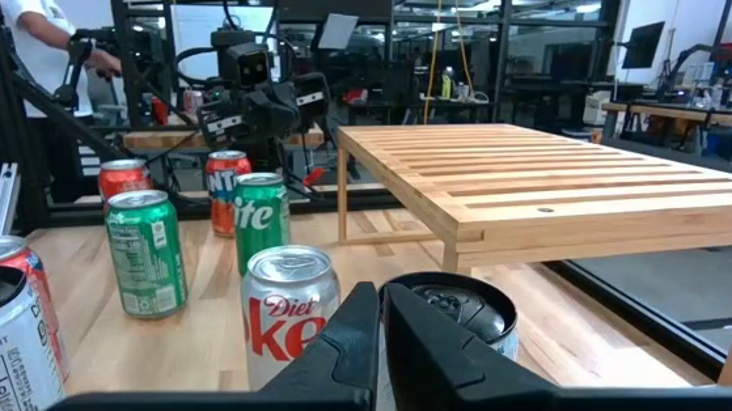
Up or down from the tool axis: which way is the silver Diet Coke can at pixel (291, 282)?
Down
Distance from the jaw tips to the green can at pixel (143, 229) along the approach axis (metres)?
0.279 meters
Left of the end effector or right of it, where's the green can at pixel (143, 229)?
Left
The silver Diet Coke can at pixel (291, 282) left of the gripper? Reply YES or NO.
YES
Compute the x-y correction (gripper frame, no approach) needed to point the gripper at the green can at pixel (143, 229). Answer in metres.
Left 0.204 meters and down 0.083 meters
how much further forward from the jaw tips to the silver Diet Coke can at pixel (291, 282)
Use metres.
0.133 meters
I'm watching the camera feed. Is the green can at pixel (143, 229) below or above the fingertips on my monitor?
Above
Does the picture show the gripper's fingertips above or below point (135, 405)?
Above
